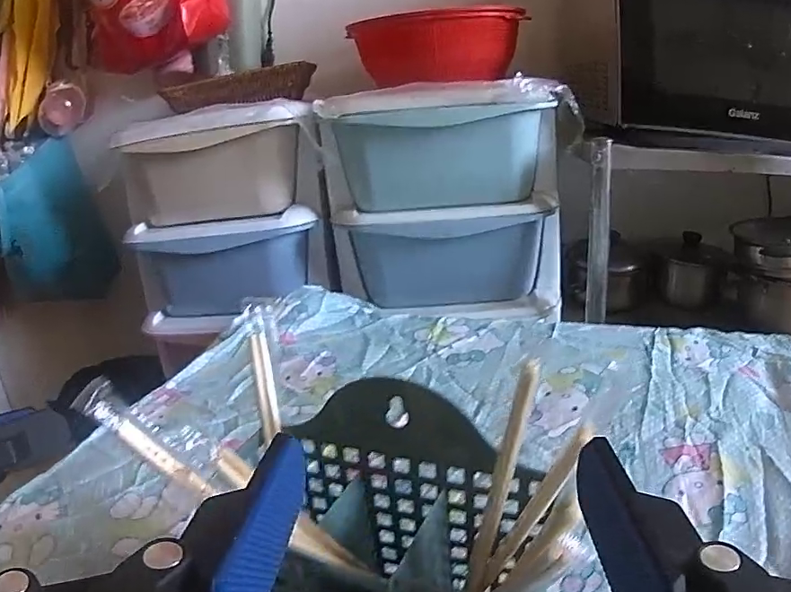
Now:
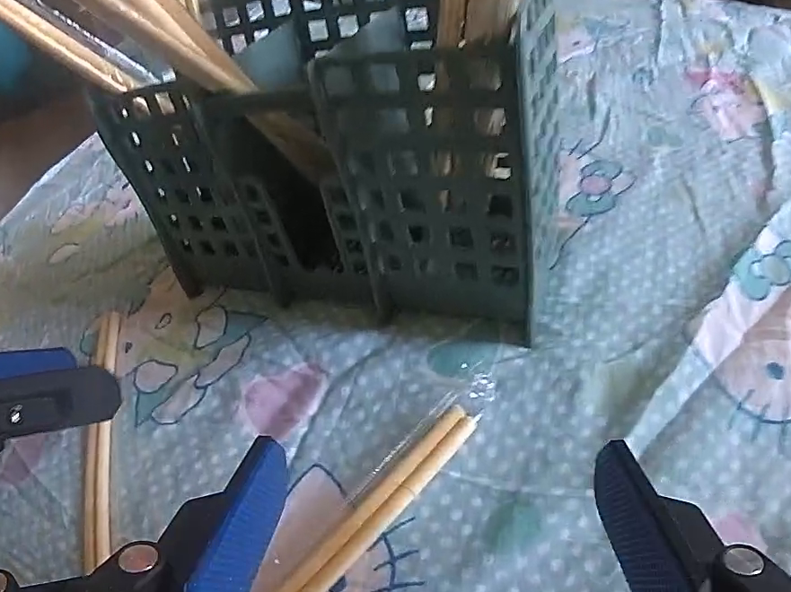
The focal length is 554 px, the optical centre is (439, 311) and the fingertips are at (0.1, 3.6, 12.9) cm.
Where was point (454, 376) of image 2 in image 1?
out of view
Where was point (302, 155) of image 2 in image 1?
[363, 581]
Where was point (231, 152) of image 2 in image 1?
[318, 588]
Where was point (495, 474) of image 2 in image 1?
out of view
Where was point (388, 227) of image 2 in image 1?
out of view
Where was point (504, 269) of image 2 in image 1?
out of view
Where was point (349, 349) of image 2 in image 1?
out of view
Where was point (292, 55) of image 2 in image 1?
[360, 509]
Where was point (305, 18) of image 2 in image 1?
[371, 476]
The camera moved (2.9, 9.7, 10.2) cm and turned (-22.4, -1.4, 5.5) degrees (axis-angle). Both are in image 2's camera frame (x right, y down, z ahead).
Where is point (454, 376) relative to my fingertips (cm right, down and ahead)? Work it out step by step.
Same point in image 1: out of view, so can't triangulate
Estimated depth ≈ 19.2 cm
Right of the camera = (x - centre x) × depth / focal length = (454 - 439) × 19.2 / 554 = 0.5 cm
Down from the camera = (y - centre y) × depth / focal length = (376 - 311) × 19.2 / 554 = 2.3 cm
Offset = (right, down, depth) - fingertips = (0.5, 2.3, 19.2) - (0.1, 3.6, 12.9) = (0.4, -1.3, 6.3) cm
Is that point where the fingertips would close? no
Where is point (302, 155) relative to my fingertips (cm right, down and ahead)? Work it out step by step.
Same point in image 1: (363, 581)
Lens distortion: too large to triangulate
Estimated depth ≈ 18.0 cm
Right of the camera ≈ -4.7 cm
Down from the camera ≈ -5.3 cm
Offset = (right, down, depth) - fingertips = (-4.7, -5.3, 18.0) - (0.1, 3.6, 12.9) = (-4.8, -8.9, 5.1) cm
Is that point where the fingertips would close? no
